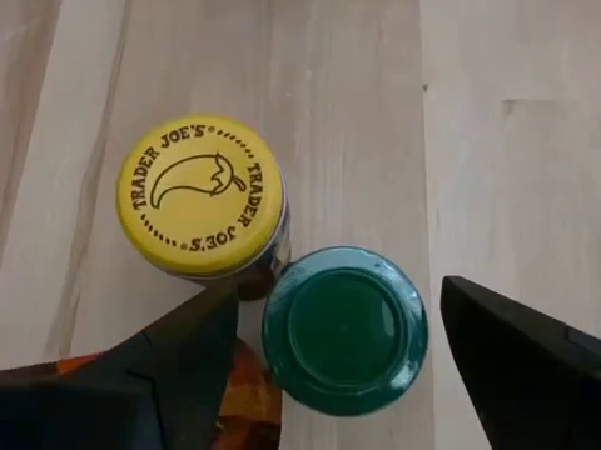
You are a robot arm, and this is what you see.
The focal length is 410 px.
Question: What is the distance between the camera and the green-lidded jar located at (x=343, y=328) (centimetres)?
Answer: 10.7 centimetres

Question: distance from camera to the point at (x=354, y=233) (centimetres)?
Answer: 22.4 centimetres

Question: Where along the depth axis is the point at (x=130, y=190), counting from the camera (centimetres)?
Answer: 11.7 centimetres

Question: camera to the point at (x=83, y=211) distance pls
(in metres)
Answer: 0.228 metres

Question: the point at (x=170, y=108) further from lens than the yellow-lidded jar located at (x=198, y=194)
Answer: yes

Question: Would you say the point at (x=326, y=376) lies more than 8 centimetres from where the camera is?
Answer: yes

